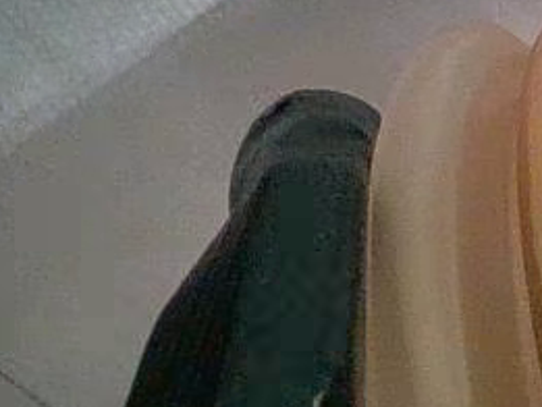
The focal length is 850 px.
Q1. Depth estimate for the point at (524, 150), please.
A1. Approx. 7.6 cm

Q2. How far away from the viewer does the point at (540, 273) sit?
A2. Approx. 6.7 cm

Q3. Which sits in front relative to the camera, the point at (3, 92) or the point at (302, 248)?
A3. The point at (302, 248)

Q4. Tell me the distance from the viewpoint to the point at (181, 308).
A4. Approx. 6.7 cm

